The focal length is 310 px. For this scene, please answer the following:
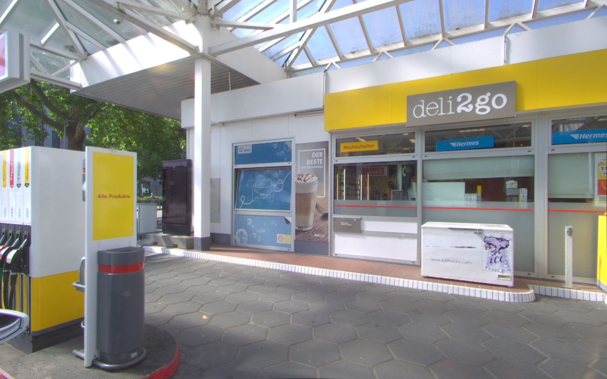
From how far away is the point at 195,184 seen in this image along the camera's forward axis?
26.5ft

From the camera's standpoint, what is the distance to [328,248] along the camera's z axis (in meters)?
7.29

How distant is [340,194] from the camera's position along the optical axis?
7981 millimetres

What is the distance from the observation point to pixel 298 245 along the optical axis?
768 centimetres

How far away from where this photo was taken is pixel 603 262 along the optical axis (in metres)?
4.90

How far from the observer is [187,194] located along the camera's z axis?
862 cm

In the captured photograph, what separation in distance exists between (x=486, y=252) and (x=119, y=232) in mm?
5154

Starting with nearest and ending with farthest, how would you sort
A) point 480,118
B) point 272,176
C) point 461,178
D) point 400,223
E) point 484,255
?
point 484,255 < point 480,118 < point 461,178 < point 400,223 < point 272,176

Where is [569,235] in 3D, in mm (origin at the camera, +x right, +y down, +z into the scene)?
(4188, 611, 4895)

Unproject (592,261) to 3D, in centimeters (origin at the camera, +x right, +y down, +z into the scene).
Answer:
(474, 105, 510)

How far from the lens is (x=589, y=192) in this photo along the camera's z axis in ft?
17.0

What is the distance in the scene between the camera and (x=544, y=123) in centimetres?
542

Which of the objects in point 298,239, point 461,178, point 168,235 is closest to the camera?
point 461,178

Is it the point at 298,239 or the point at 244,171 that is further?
the point at 244,171

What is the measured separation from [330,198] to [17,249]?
18.0 ft

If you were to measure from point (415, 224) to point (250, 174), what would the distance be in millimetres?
4515

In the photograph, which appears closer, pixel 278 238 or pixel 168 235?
pixel 278 238

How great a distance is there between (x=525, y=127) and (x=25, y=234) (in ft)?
27.4

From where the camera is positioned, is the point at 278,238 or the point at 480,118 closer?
the point at 480,118

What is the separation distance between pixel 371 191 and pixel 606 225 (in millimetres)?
6668

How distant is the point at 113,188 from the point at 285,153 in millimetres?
5404

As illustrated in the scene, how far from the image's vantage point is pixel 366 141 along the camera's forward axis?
851 cm

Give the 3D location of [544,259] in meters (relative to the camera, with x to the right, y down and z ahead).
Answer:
(4.18, 1.07, 5.39)
